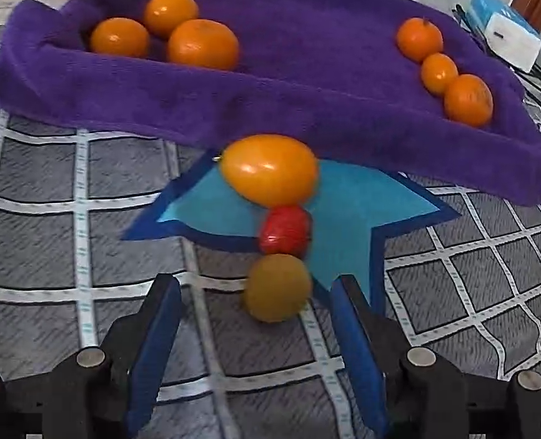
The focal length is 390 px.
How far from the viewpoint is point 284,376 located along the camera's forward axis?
127 millimetres

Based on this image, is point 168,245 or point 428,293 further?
point 428,293

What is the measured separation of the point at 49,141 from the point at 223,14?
0.167 meters

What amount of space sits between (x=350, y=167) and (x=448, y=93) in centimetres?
11.3

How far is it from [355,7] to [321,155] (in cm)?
20.7

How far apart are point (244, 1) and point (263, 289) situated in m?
0.248

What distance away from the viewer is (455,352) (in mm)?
149

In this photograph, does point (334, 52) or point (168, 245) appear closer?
point (168, 245)

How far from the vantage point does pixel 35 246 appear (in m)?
0.126

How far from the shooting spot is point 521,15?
51.3cm

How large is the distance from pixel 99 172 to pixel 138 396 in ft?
0.361

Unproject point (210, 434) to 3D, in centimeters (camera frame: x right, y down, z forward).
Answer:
(-1.8, 6.8, 10.6)

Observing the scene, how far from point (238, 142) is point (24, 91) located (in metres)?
0.104

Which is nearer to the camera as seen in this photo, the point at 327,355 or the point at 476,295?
the point at 327,355

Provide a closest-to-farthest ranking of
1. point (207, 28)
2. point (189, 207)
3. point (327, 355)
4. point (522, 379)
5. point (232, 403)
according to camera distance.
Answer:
point (522, 379) → point (232, 403) → point (327, 355) → point (189, 207) → point (207, 28)

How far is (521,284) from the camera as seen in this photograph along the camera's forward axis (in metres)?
0.186

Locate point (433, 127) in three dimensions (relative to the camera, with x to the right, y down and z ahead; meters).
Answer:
(0.088, -0.047, 0.188)

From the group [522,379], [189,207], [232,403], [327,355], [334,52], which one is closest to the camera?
[522,379]

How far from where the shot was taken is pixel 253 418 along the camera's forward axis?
114 mm

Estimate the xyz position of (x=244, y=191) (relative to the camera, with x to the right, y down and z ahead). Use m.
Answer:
(-0.011, -0.012, 0.158)

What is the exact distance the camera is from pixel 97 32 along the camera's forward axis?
167mm

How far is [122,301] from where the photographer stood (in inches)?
4.96

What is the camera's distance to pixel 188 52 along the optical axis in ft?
0.585
